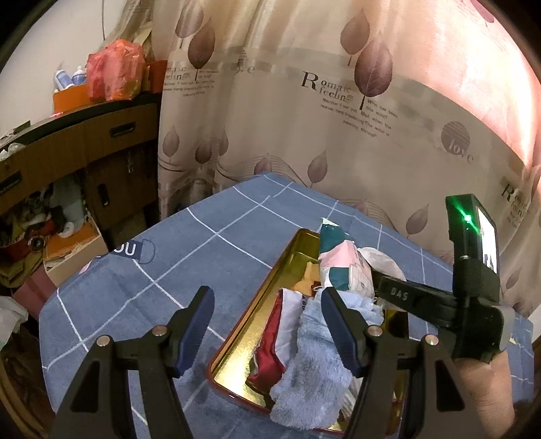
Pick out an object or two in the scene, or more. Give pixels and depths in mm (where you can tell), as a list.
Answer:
- red-and-white cloth (270, 340): 156 mm
- gold tin tray (242, 340): 191 mm
- curtain (304, 119): 431 mm
- light blue towel (317, 365): 119 mm
- wooden cabinet (67, 162)

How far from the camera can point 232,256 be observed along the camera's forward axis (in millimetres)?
289

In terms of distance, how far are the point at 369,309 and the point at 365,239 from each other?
0.281 m

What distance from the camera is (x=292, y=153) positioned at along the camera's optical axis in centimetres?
49.9

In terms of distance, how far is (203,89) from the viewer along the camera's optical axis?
17.91 inches

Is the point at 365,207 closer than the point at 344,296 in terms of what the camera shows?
No

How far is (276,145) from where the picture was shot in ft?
1.644

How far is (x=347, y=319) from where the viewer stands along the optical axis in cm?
8.2

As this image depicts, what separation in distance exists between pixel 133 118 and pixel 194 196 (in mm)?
365

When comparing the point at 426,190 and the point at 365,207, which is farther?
the point at 365,207

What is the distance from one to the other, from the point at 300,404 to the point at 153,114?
801mm

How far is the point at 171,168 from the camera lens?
0.552 metres

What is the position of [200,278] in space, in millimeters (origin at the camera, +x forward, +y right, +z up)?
(248, -83, -57)

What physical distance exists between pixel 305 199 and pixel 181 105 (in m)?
0.405

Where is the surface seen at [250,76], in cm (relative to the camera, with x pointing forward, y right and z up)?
(38.2, -3.9, 36.6)

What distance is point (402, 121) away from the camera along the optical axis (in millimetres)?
319

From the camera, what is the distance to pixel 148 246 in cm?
25.6

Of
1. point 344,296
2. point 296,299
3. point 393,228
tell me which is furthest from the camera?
point 393,228
